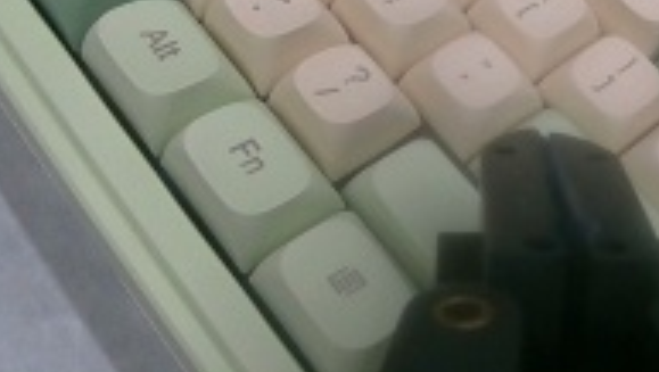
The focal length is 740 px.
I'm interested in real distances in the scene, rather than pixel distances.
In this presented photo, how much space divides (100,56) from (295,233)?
4.1 cm

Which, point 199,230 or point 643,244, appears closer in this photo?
point 643,244

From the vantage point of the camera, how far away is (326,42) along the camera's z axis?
120mm

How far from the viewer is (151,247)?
11.2 cm

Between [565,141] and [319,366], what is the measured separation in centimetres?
4.4

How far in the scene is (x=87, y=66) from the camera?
12.6 cm

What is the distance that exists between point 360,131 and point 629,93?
0.04 metres

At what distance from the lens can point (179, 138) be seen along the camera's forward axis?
112mm

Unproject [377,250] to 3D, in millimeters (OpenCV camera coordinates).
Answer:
(7, 9, 103)

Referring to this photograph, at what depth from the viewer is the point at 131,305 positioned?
12.9cm

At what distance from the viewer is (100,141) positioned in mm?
118

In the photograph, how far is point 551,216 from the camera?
0.260ft

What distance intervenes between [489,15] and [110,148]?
6.4cm

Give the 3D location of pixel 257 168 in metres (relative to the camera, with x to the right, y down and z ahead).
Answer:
(-0.010, -0.002, 0.109)

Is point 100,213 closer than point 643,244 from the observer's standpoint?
No

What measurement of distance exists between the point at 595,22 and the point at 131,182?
79 millimetres

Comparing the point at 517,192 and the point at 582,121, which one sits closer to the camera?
the point at 517,192

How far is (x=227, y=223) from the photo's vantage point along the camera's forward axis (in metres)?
0.11

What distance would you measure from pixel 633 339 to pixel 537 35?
0.211 feet

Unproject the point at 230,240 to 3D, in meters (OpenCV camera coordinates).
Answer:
(-0.013, 0.008, 0.108)

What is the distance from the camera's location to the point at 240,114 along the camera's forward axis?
11.3 centimetres
